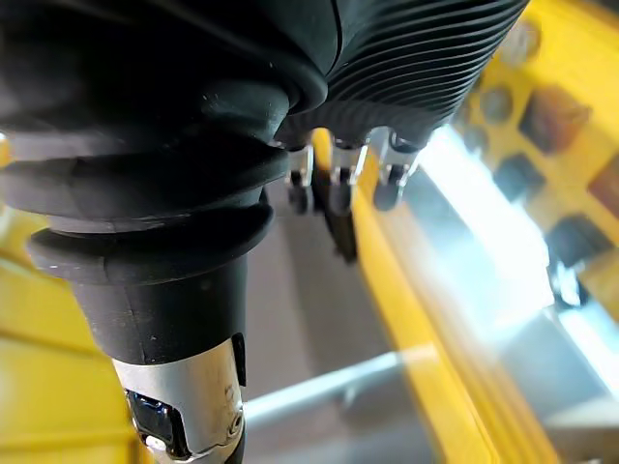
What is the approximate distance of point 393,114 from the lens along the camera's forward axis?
99 millimetres

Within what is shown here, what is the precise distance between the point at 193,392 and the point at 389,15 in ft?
0.353

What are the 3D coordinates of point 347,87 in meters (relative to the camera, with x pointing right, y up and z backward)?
(0.013, 0.045, -0.084)

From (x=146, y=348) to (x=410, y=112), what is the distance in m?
0.107

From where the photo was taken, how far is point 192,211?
6.2cm

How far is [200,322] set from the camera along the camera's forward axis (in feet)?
0.244

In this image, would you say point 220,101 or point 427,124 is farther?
point 427,124

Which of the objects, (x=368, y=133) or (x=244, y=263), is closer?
(x=244, y=263)

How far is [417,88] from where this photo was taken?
8.7cm

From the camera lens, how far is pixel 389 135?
128 mm

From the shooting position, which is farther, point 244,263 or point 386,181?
point 386,181

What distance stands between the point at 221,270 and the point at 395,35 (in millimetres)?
69

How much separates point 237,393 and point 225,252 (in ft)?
0.179

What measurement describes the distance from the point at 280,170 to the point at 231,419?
0.263ft

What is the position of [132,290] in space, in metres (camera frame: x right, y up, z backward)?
(-0.038, -0.011, -0.065)

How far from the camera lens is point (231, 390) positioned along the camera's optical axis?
0.090 metres

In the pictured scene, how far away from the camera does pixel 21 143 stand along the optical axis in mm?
49

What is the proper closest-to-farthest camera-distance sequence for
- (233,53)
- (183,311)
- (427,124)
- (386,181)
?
(233,53)
(183,311)
(427,124)
(386,181)

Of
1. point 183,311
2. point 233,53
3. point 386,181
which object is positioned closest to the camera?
point 233,53

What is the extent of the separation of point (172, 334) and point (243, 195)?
0.039 m

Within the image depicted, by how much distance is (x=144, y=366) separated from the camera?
3.03 inches

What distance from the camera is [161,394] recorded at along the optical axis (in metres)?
0.082

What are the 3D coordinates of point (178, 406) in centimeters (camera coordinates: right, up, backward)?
(-3.5, -4.7, -8.4)
